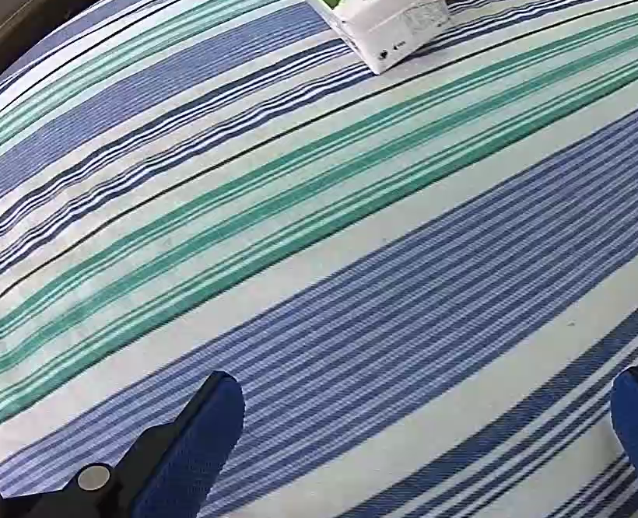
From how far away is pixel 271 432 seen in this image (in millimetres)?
131

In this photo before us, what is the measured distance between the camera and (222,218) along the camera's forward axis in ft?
0.594

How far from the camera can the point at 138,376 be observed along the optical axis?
0.150 m

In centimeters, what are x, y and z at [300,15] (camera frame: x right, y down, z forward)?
(-1.8, -15.0, 27.0)

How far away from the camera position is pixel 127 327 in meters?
0.162

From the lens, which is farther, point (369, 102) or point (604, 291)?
point (369, 102)

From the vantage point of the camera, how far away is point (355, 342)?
0.142 metres

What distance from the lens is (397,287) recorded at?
150mm

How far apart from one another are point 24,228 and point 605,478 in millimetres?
258

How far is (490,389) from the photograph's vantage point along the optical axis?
0.125 metres

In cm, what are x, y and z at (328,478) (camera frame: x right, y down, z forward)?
(0.0, 5.9, 12.1)

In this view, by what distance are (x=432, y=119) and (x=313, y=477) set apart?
147 mm

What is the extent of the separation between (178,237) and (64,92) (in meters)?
0.189

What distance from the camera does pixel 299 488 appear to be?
4.74 inches

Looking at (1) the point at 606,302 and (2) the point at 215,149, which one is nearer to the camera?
(1) the point at 606,302

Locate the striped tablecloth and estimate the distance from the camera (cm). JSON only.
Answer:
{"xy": [352, 274], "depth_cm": 15.6}

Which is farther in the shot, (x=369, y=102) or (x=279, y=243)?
(x=369, y=102)

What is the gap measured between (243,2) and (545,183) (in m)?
0.249
